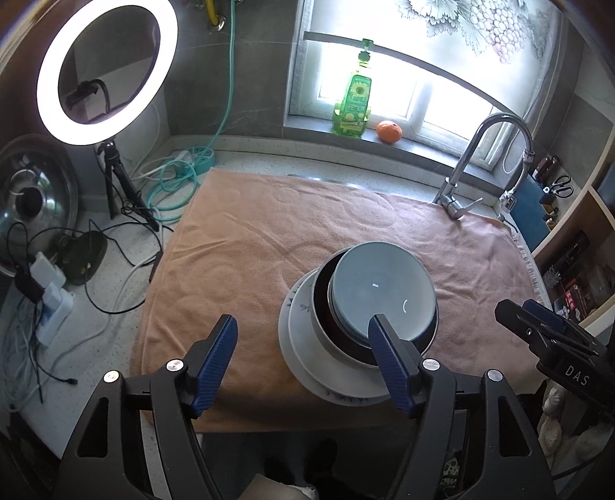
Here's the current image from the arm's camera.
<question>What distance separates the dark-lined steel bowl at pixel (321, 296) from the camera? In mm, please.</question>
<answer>222 millimetres.</answer>
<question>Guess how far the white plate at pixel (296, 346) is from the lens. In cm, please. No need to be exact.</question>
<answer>24 centimetres.</answer>
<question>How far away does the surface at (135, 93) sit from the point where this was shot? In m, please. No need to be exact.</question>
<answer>0.25 metres.</answer>
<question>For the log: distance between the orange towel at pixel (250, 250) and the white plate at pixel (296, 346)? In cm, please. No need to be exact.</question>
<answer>18 centimetres.</answer>
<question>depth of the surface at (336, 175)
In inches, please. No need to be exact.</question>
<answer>23 inches.</answer>
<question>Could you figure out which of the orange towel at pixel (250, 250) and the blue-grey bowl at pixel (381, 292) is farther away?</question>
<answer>The orange towel.</answer>
